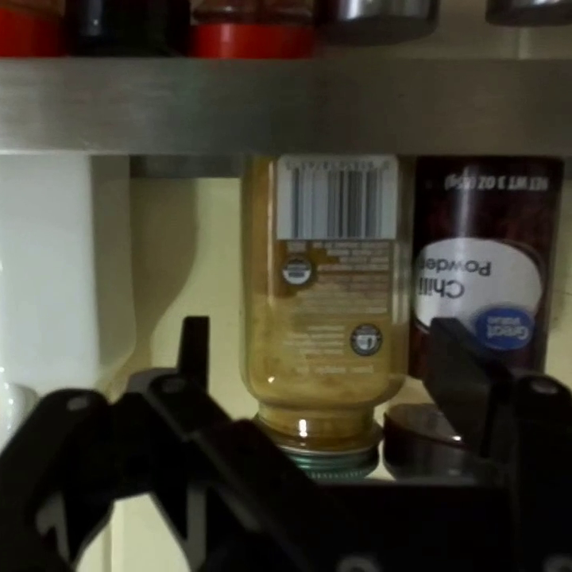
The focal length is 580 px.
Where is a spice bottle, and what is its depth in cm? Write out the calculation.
Pixel: (326, 303)
Edges: (245, 316), (398, 312)
Apparent size = √((398 − 245)² + (316 − 312)²) = 153 px
True size ≈ 4.6 cm
Depth = focal length × true size ÷ apparent size = 580 × 4.6 ÷ 153 = 17.4 cm
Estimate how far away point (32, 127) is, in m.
0.154
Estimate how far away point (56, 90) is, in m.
0.153
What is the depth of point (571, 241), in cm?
24.6
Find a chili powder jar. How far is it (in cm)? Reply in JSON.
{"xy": [481, 247], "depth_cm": 17.0}
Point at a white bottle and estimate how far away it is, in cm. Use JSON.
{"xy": [38, 253], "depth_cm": 18.1}
